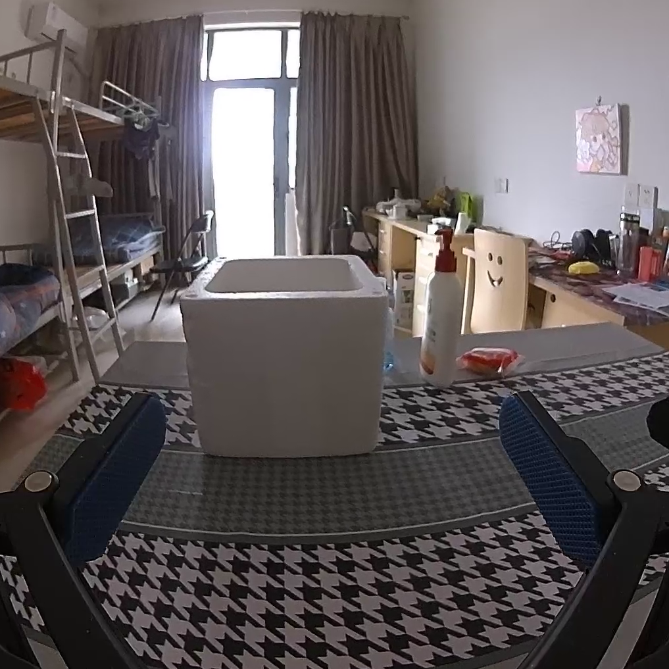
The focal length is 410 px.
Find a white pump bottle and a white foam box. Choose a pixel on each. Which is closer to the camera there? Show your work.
White pump bottle: at (441, 322), depth: about 48.0 cm
White foam box: at (287, 352), depth: about 32.4 cm
Compare the depths: 32.4 < 48.0
Closer: white foam box
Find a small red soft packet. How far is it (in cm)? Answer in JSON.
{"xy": [488, 362], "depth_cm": 51.5}
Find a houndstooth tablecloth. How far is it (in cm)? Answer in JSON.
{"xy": [329, 595], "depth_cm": 20.2}
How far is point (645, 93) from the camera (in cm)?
105.7
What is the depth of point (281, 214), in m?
3.957
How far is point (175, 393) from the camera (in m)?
0.458
